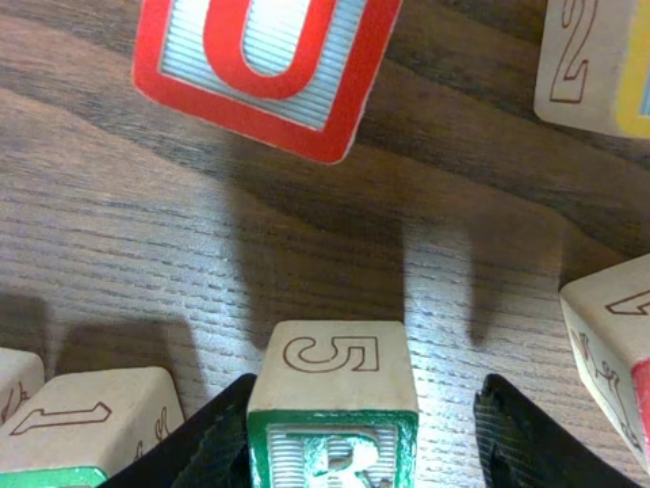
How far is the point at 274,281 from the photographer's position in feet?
0.333

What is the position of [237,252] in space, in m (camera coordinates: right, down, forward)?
(-0.019, 0.002, 0.100)

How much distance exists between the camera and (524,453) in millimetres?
65

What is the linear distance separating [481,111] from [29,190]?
96 millimetres

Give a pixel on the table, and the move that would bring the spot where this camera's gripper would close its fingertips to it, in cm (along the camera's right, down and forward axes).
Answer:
[94, 204], offset (-5.7, -4.2, 0.4)

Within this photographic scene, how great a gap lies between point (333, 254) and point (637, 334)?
0.060 metres

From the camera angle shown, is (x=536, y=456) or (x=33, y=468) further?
(x=33, y=468)

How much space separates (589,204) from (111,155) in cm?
10.1

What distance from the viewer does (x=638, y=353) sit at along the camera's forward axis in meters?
0.069

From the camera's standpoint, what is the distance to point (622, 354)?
0.234ft

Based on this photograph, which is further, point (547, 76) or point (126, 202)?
point (126, 202)

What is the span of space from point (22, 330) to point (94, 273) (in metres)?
0.025

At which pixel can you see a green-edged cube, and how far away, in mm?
[65, 433], 92 mm

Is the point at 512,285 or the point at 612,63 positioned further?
the point at 512,285

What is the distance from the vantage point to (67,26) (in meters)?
0.087

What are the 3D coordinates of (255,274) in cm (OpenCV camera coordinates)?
(-1.5, 0.7, 10.1)

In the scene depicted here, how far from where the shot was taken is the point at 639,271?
87 millimetres

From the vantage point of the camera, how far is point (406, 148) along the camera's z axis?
0.089 meters

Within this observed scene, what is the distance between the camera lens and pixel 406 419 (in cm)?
7.3
